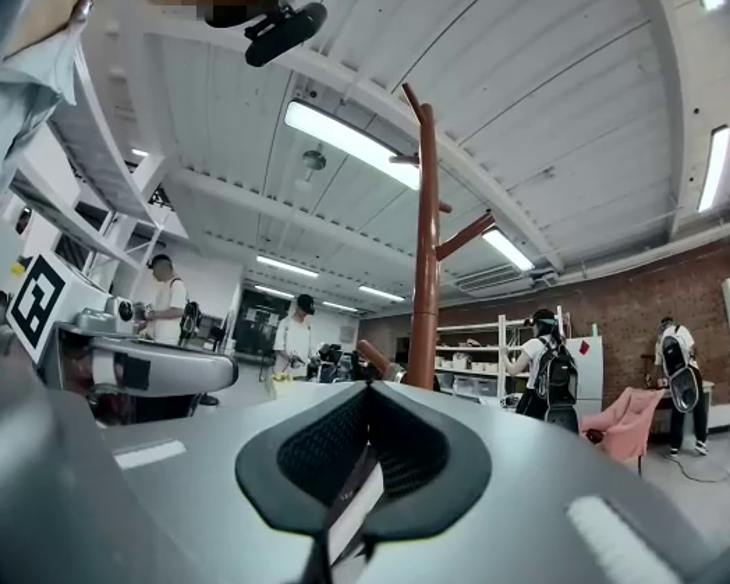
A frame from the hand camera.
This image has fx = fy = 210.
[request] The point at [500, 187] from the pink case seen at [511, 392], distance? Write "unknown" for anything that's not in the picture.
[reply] unknown
